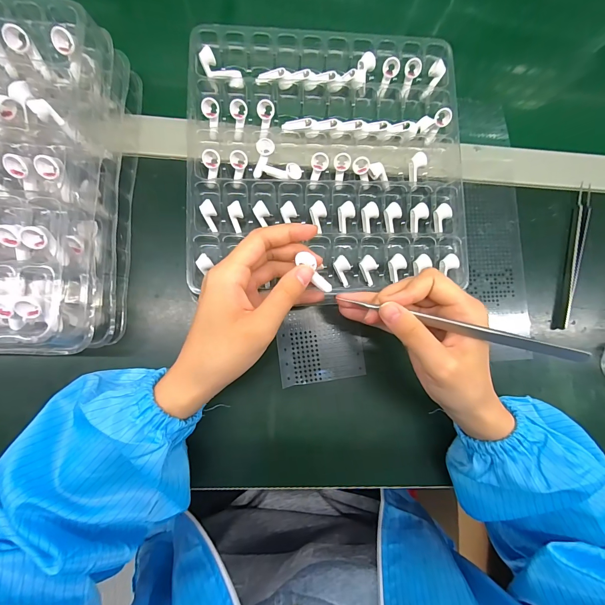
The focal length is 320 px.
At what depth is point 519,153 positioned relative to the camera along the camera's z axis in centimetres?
33.1

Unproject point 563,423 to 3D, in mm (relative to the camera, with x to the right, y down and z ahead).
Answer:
(214, 99, 262)

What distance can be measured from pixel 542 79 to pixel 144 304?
0.705 m

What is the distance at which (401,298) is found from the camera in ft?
0.721

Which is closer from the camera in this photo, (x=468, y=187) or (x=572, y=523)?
(x=572, y=523)

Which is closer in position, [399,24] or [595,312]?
[595,312]

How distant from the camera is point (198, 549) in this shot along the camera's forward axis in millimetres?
294

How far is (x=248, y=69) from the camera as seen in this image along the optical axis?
0.307 metres

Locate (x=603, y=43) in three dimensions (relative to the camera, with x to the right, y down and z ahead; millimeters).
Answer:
(439, -378, 467)

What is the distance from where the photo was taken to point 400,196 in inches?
12.05

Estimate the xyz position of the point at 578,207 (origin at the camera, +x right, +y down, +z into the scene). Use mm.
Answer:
(288, -99, 334)

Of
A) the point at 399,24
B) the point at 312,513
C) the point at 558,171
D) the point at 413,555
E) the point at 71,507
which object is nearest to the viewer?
the point at 71,507

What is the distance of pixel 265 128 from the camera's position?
0.306m

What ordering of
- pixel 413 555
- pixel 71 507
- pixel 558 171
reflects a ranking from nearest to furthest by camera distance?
1. pixel 71 507
2. pixel 413 555
3. pixel 558 171

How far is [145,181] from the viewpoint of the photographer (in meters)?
0.300

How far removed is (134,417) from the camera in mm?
200

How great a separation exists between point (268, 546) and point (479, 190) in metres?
0.460

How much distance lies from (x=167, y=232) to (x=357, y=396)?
23.5 cm

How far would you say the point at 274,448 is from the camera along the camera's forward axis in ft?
0.933

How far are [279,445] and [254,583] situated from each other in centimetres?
16.5

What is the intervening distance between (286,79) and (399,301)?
242 millimetres

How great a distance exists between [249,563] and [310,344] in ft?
0.849

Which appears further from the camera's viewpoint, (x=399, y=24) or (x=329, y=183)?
(x=399, y=24)
